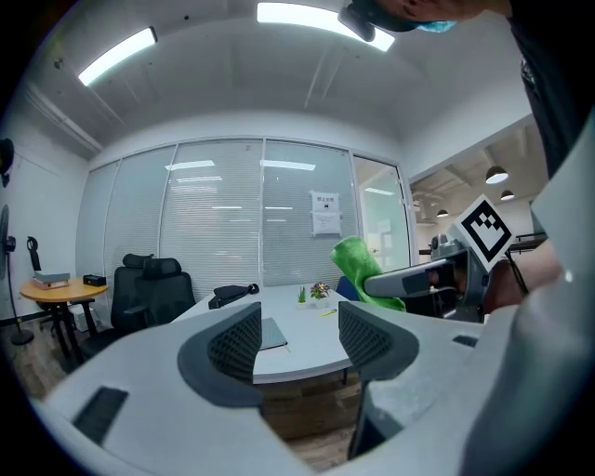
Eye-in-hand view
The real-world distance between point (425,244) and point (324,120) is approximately 97.6 inches.
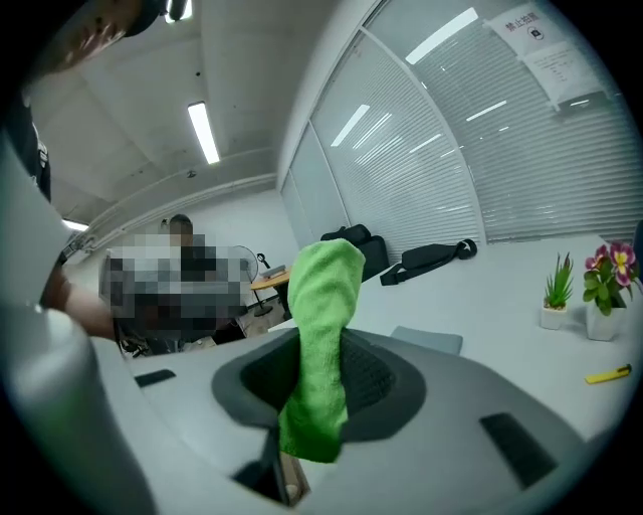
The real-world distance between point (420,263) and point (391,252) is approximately 21.8 inches.
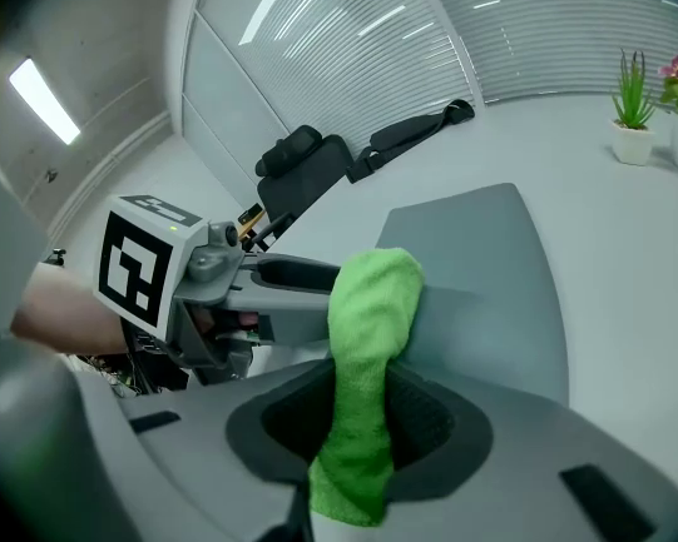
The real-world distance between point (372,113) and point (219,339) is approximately 39.8 inches.
